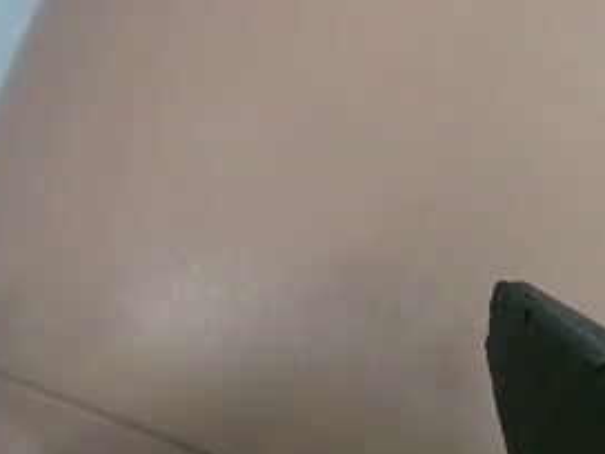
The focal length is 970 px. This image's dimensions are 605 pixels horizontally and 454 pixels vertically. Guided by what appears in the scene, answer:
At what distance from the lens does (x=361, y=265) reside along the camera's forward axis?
18.7cm

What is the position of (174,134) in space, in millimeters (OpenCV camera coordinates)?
(-26, -18, 189)

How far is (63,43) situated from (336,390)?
0.09m

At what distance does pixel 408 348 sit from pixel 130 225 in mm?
58

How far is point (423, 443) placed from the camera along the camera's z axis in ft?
0.60

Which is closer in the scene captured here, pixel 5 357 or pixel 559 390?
pixel 559 390

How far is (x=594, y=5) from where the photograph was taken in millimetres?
209

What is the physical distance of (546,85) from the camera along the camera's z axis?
0.20 m

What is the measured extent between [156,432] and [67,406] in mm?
17

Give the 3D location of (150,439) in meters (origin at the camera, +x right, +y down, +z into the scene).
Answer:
(-0.029, 0.039, 0.179)

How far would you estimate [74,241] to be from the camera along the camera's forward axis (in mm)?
182

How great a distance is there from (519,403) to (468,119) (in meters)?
0.08

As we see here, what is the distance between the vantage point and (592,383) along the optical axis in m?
0.11

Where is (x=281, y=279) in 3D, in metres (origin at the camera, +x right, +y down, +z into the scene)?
(-0.004, 0.010, 0.184)

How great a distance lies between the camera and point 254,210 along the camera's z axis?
186mm

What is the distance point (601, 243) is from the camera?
19.4 cm

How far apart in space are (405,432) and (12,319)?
0.08m

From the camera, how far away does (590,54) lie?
0.21m
